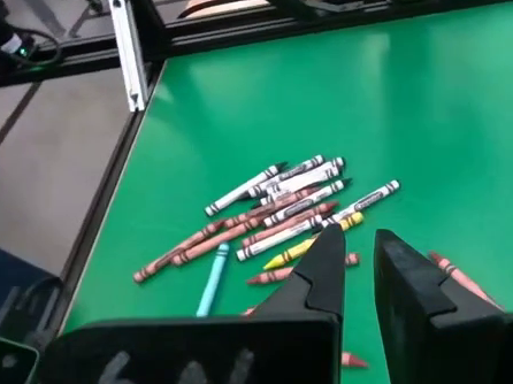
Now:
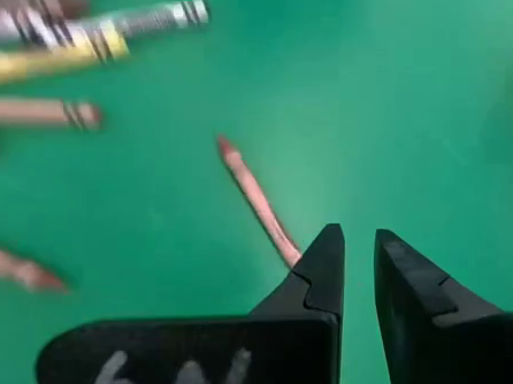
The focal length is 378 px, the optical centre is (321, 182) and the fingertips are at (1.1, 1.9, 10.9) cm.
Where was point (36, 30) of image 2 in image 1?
[318, 222]
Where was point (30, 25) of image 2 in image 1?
[315, 221]
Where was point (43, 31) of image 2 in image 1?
[321, 222]
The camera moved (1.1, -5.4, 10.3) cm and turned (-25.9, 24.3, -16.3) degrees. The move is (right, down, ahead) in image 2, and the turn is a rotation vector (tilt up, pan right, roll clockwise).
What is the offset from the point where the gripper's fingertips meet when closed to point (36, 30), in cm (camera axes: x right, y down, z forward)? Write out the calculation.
Same point in image 1: (318, 222)
Lens distortion: small
With the camera's turn undone = (318, 222) rotated by (25.9, -24.3, 16.3) degrees = (154, 10)
Shift in x = 154 - 36 = 118 px
Pixels from centre = 154 - 321 = -167 px
Depth = (focal length * move right - pixels from centre * move ahead) / shift = (378 * 1.1 - (-167) * 10.3) / 118 = (415.8 - (-1720.1)) / 118 = 2135.9 / 118 = 18.1 cm
Right of the camera ≈ -13.9 cm
Down from the camera ≈ -7.4 cm
From the fingertips = (right, down, depth) - fingertips = (-13.9, -7.4, 18.1) - (1.1, 1.9, 10.9) = (-15.0, -9.3, 7.2) cm
Between the fingers? no
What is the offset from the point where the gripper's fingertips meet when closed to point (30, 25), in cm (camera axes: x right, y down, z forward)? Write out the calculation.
Same point in image 1: (315, 221)
Lens distortion: small
With the camera's turn undone = (315, 221) rotated by (25.9, -24.3, 16.3) degrees = (151, 8)
Shift in x = 151 - 30 = 121 px
Pixels from centre = 151 - 321 = -170 px
Depth = (focal length * move right - pixels from centre * move ahead) / shift = (378 * 1.1 - (-170) * 10.3) / 121 = (415.8 - (-1751)) / 121 = 2166.8 / 121 = 17.9 cm
Right of the camera ≈ -14.0 cm
Down from the camera ≈ -7.5 cm
From the fingertips = (right, down, depth) - fingertips = (-14.0, -7.5, 17.9) - (1.1, 1.9, 10.9) = (-15.1, -9.4, 7.0) cm
Between the fingers? no
